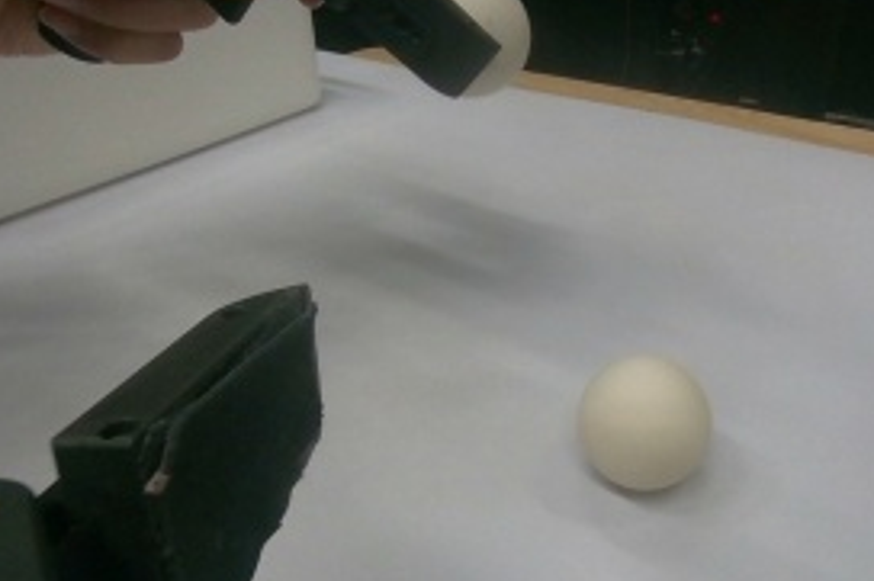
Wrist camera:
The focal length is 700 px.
How much jaw opening does the loose ping-pong ball at column 644, row 422 require? (Unit: centimeters) Leave out the unit.

3.9

Tell me how far into the scene the white bin at column 72, row 126 sits, measured from the camera. (Unit: centimeters) Leave out the unit.

39.0

What is the distance between the camera and the loose ping-pong ball at column 644, row 422? (Unit: centimeters) Leave out the unit.

19.4

